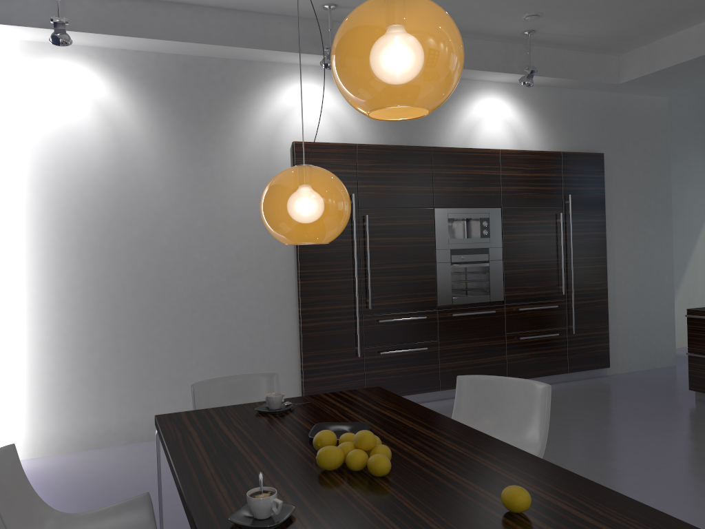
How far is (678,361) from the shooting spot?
758 cm

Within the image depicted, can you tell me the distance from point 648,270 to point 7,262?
6.59 metres

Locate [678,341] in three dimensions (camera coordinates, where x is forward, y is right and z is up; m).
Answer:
(8.54, 4.56, -1.07)

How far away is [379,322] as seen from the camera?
5.75 metres

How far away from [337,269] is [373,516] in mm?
4011

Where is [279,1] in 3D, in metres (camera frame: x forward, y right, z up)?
(4.83, -0.57, 2.08)

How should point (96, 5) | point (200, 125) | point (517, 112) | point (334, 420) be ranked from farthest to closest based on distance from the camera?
point (517, 112) > point (200, 125) > point (96, 5) > point (334, 420)

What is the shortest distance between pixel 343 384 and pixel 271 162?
2.11m

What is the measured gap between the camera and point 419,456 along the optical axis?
2088mm

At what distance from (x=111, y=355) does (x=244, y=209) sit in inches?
63.6

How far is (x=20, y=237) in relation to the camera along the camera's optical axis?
466cm

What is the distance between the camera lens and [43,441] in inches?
186

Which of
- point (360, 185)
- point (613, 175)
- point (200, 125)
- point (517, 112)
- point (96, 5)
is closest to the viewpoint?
point (96, 5)

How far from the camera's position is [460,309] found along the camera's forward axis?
6.09 m

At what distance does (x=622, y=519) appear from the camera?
1.55 meters

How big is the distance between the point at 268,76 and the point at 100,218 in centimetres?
188

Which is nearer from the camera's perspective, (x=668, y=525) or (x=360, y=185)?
(x=668, y=525)

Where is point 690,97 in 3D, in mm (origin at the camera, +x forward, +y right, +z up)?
(8570, 4740, 2343)

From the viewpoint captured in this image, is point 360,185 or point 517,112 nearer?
point 360,185

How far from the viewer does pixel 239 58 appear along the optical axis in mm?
5265

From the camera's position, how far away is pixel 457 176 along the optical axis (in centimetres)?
607

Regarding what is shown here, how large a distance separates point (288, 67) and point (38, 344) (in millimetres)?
3106
